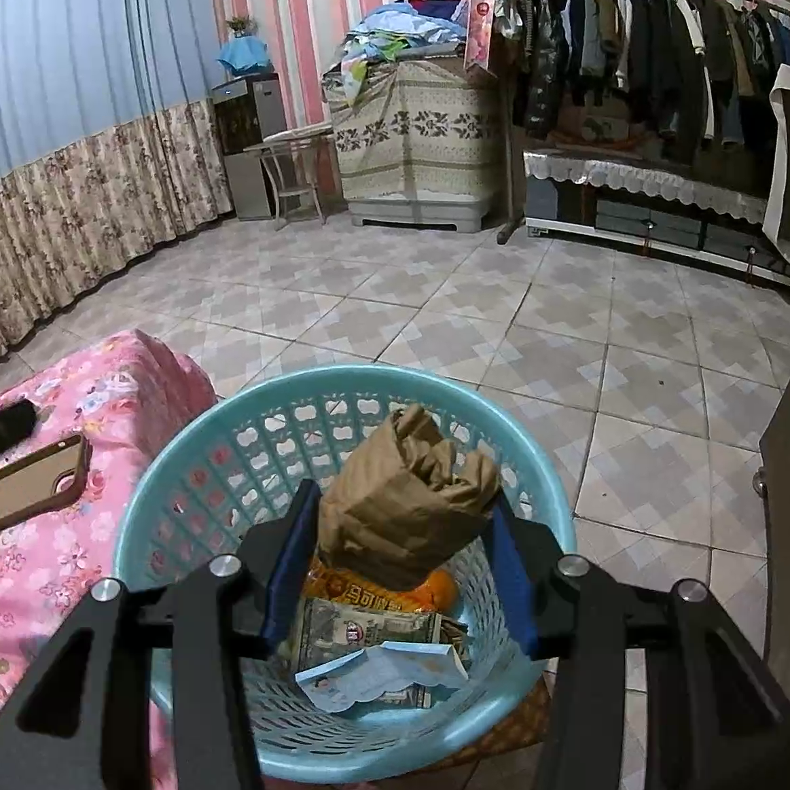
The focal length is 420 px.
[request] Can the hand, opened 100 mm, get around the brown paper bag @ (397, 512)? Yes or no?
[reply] Yes.
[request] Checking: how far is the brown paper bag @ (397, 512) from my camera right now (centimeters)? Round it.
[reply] 11 cm.
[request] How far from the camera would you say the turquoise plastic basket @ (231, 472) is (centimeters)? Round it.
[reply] 28 cm.
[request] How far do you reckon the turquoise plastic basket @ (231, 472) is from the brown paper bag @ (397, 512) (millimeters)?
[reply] 210 mm.
